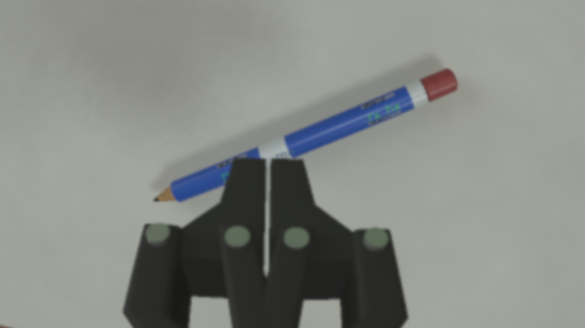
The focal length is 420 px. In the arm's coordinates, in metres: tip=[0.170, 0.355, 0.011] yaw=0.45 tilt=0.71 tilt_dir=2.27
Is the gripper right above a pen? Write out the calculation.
Pen: at (320, 132)
Where the gripper would land if lowered vertically: (303, 157)
Offset right in the picture ≈ 0.007 m
Offset up in the picture ≈ 0.010 m
Picture right, in the arm's axes = (cos(yaw), sin(yaw)) = (cos(0.45), sin(0.45)) = (0.900, 0.435)
Picture up, in the arm's axes = (-sin(yaw), cos(yaw)) = (-0.435, 0.900)
Move = offset right * picture right + offset up * picture up = 0.007 * (0.900, 0.435) + 0.010 * (-0.435, 0.900) = (0.002, 0.012) m
Goal = tip + move = (0.170, 0.355) + (0.002, 0.012) = (0.172, 0.367) m
Length of the move = sqrt(0.002^2 + 0.012^2) = 0.012 m
Lined up (within 0.02 m)? 0.012 < 0.02, so yes
